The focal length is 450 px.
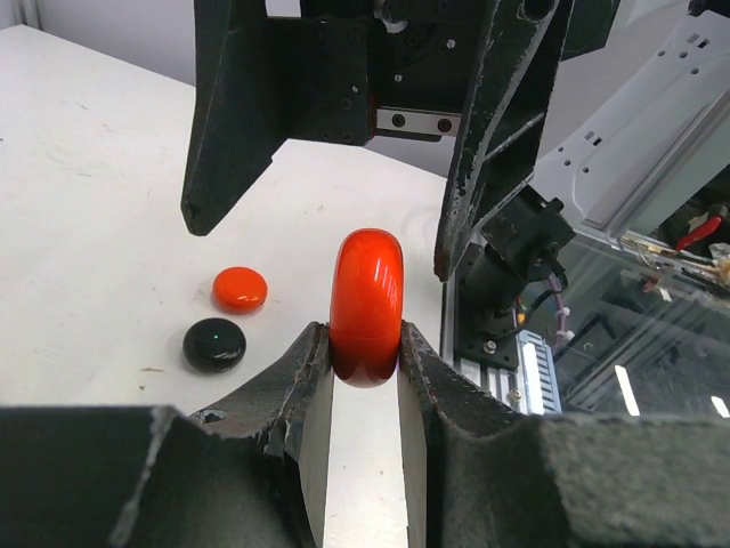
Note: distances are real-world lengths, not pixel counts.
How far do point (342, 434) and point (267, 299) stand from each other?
5.87 inches

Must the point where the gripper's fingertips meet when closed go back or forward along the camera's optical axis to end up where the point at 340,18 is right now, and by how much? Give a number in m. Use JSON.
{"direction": "forward", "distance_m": 0.020}

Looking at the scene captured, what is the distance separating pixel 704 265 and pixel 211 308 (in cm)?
82.5

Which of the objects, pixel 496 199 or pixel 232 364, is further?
pixel 232 364

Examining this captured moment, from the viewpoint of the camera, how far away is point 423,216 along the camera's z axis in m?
0.623

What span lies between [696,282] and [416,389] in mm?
860

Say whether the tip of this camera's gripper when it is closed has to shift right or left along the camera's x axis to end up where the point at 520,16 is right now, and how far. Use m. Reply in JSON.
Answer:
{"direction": "right", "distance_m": 0.044}

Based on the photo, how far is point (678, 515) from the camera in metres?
0.029

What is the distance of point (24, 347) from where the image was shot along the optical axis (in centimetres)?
32.7

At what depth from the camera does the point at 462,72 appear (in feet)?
0.588

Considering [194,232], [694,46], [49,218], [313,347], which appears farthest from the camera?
[49,218]

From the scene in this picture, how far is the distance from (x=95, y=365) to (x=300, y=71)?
0.277 m

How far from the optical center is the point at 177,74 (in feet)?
2.391

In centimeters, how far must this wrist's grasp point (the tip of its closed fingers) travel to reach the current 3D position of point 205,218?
6.7

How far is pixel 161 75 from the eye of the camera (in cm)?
69.2

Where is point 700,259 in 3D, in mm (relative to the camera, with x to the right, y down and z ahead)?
(598, -33, 788)

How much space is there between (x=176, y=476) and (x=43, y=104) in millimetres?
680

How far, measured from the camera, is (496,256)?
473 mm

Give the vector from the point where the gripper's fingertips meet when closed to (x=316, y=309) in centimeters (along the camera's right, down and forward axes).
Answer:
(-4.8, 1.3, 29.1)

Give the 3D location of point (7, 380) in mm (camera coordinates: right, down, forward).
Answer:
(-249, 71, 307)

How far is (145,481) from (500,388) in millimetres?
445

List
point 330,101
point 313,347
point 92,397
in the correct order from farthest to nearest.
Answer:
point 92,397 > point 330,101 > point 313,347

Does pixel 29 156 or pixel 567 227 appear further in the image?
pixel 29 156

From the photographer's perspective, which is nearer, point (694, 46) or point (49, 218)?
point (694, 46)

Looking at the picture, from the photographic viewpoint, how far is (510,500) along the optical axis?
3.9cm

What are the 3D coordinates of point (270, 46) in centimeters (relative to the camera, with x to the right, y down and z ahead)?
(-3.7, -9.1, 17.4)

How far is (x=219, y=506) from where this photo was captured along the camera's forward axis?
0.049 metres
